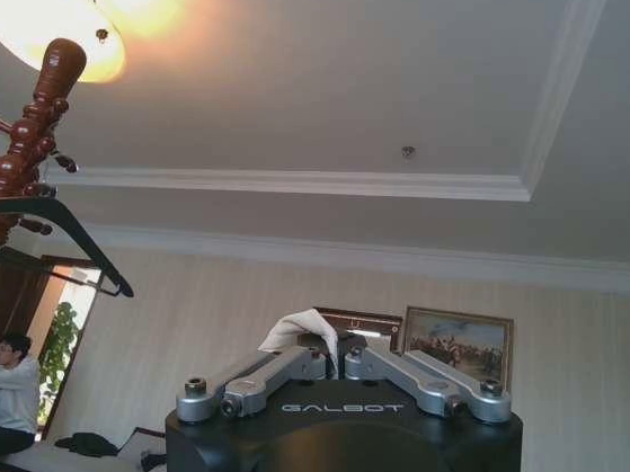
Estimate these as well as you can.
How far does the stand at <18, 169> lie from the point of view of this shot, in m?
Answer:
0.93 m.
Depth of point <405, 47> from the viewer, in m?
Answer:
1.97 m.
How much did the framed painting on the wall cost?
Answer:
The photo can't tell us what the painting cost.
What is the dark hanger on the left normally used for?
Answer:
Hanging up clothes
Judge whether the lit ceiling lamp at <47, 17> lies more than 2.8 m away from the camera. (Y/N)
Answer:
N.
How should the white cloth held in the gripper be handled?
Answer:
Grip it gently, without tugging
